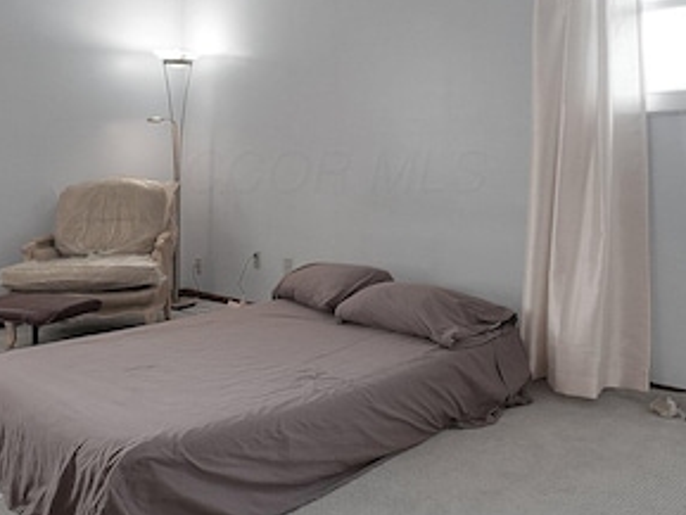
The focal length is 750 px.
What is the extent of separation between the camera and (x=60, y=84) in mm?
5112

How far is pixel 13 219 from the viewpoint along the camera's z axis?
502 cm

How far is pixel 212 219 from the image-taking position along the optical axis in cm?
562

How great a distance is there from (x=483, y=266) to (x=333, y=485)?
1.68 m

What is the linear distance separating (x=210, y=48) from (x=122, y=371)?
3285 millimetres

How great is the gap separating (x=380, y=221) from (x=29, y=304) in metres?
2.02

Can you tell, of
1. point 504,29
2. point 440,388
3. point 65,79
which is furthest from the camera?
point 65,79

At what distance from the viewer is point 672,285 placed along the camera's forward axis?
3265 mm

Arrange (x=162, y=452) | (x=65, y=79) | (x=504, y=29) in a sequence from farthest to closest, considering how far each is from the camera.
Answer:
(x=65, y=79), (x=504, y=29), (x=162, y=452)

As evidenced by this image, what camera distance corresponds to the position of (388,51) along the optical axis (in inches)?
166

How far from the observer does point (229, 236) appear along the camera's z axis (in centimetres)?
549

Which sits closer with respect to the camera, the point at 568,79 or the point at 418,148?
the point at 568,79

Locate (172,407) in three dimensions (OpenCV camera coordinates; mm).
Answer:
(-549, 470, 2468)

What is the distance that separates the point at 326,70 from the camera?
15.1ft

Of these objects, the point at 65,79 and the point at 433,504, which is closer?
the point at 433,504

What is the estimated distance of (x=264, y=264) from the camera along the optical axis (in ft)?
17.1

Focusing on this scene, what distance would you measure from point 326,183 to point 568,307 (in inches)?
73.1

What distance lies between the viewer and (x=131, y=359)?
9.94ft

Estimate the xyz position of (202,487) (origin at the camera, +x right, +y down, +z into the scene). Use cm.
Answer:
(-41, 66, 226)

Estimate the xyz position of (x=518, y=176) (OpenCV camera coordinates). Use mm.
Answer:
(870, -408, 3689)

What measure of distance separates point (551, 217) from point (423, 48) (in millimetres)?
1240

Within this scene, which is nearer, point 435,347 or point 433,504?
point 433,504

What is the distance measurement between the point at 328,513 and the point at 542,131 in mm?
1942
